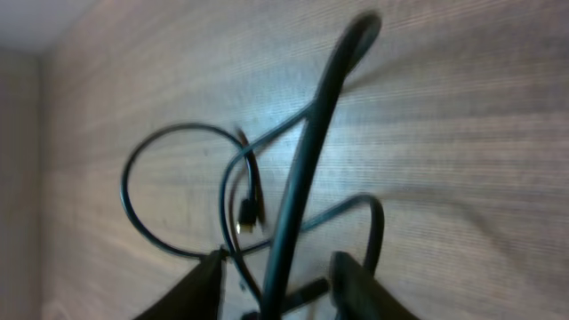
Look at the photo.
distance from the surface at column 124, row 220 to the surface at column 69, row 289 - 0.296 m.
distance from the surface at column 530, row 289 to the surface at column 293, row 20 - 0.215 m.
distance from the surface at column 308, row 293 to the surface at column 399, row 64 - 0.165 m.
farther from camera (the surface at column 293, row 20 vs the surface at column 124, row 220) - The surface at column 124, row 220.
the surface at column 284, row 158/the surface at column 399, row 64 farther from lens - The surface at column 284, row 158.
